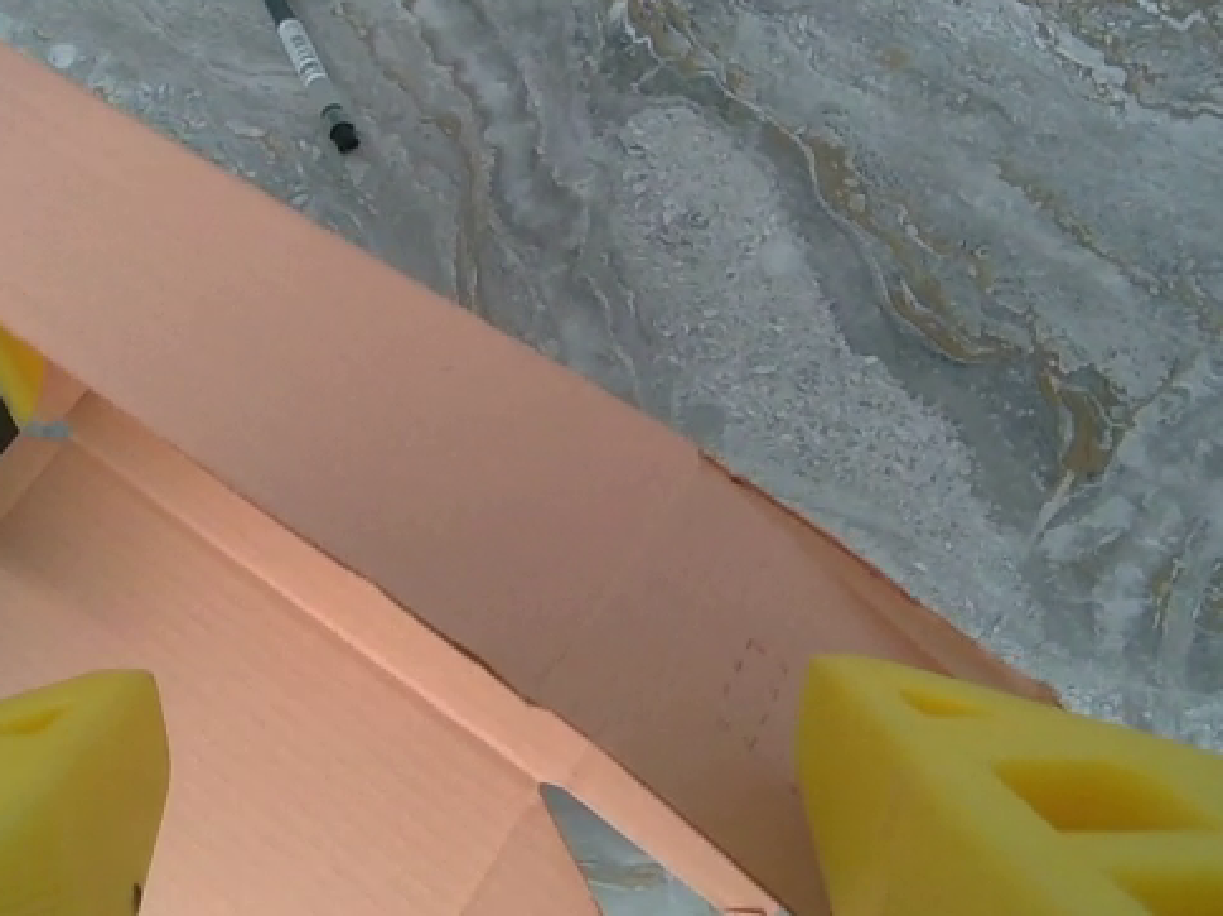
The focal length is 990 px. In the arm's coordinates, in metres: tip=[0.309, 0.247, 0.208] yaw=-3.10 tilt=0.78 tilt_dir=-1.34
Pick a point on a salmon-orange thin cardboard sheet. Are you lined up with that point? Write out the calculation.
Salmon-orange thin cardboard sheet: at (631, 586)
Spot straight below the gripper: (495, 706)
Offset right in the image ≈ 0.015 m
Offset up in the image ≈ 0.012 m
Image right, in the arm's axes = (cos(yaw), sin(yaw)) = (cos(-3.10), sin(-3.10)) = (-0.999, -0.042)
Image up, in the arm's axes = (-sin(yaw), cos(yaw)) = (0.042, -0.999)
Move = offset right × image right + offset up × image up = 0.015 × (-0.999, -0.042) + 0.012 × (0.042, -0.999) = (-0.014, -0.013) m
Target = tip + move = (0.309, 0.247) + (-0.014, -0.013) = (0.295, 0.234) m
Distance to move = √((-0.014)² + (-0.013)²) = 0.019 m
Lined up (within 0.02 m)? 0.019 < 0.02, so yes
